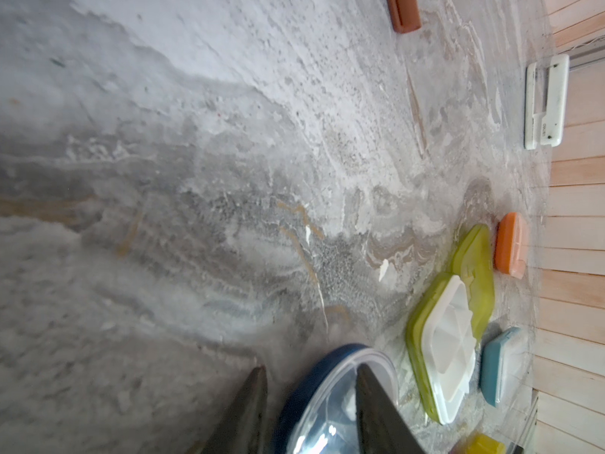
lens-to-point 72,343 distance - 6.4 cm
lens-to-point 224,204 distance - 8.6 cm
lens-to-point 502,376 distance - 26.2 cm
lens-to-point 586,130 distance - 55.0 cm
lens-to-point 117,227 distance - 6.9 cm
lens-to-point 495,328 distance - 31.2 cm
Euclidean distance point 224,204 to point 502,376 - 33.6 cm
